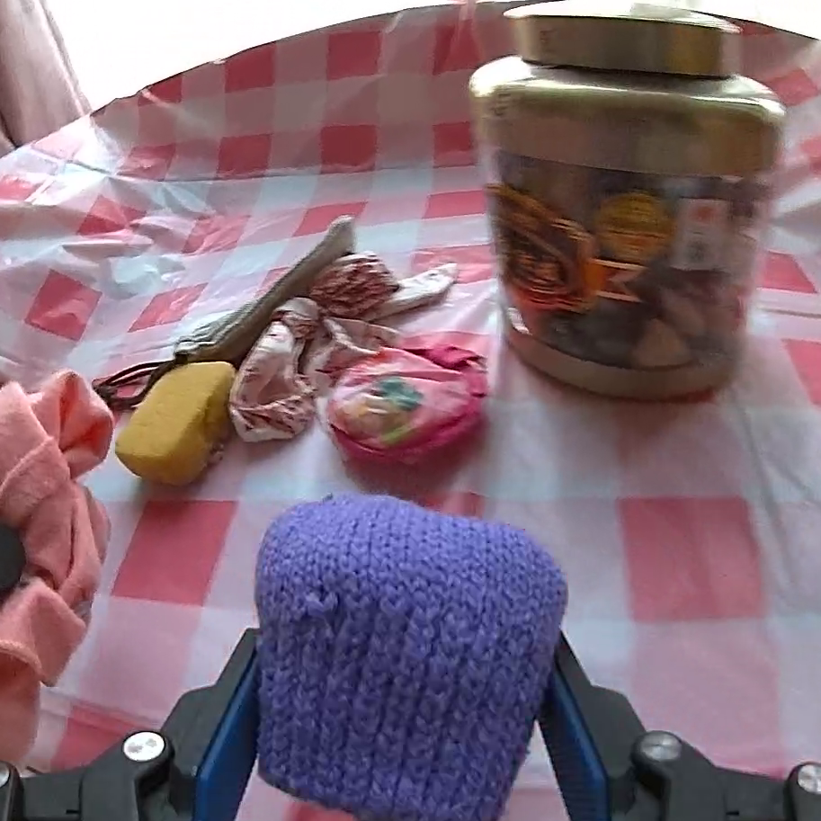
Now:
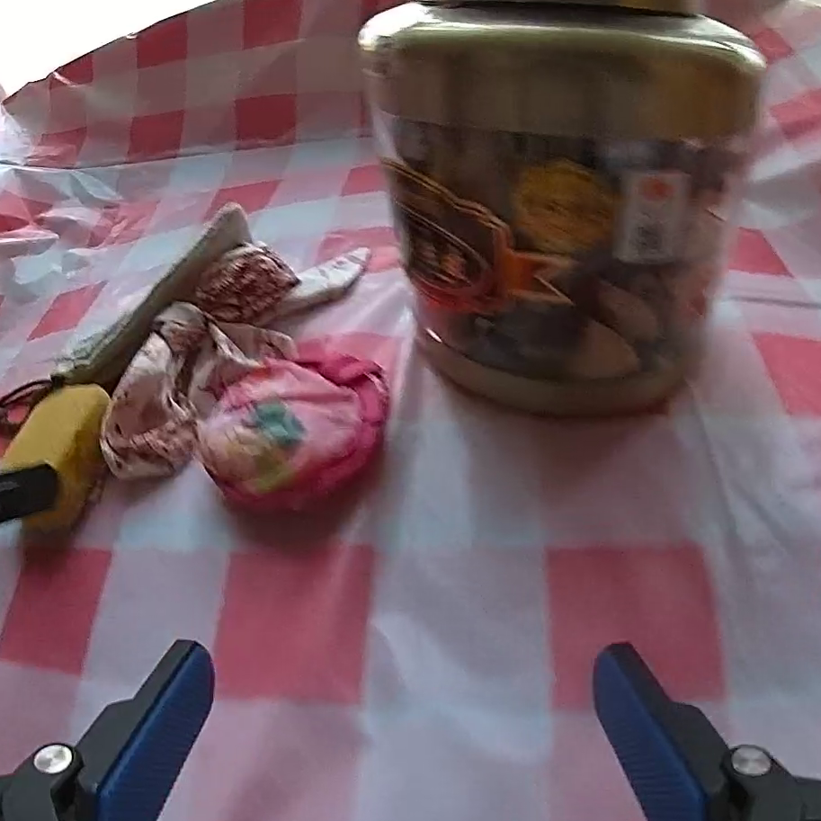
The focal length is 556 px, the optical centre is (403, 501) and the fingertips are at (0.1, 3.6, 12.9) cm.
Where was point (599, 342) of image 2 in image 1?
[658, 336]
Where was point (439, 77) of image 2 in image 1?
[539, 122]
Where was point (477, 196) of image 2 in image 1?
[568, 215]
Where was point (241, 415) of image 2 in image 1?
[365, 386]
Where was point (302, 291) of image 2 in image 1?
[402, 296]
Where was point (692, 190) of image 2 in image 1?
[730, 215]
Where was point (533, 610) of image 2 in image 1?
[611, 545]
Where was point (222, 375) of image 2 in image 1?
[338, 359]
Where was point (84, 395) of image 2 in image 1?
[212, 369]
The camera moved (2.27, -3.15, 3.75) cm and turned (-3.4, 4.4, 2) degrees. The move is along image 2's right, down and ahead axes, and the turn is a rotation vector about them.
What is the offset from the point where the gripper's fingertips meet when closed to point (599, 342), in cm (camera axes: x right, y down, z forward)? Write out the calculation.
In image 1: (658, 336)
Lens distortion: too large to triangulate
Estimated depth ≈ 17.3 cm
Right of the camera ≈ 6.6 cm
Down from the camera ≈ -5.4 cm
Offset = (right, down, depth) - fingertips = (6.6, -5.4, 17.3) - (0.1, 3.6, 12.9) = (6.5, -9.0, 4.4) cm
Between the fingers? no
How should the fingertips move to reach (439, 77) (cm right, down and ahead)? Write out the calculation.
In image 1: (539, 122)
Lens distortion: too large to triangulate
Estimated depth ≈ 11.6 cm
Right of the camera ≈ 0.9 cm
Down from the camera ≈ -11.3 cm
Offset = (right, down, depth) - fingertips = (0.9, -11.3, 11.6) - (0.1, 3.6, 12.9) = (0.8, -14.9, -1.3) cm
Between the fingers? no
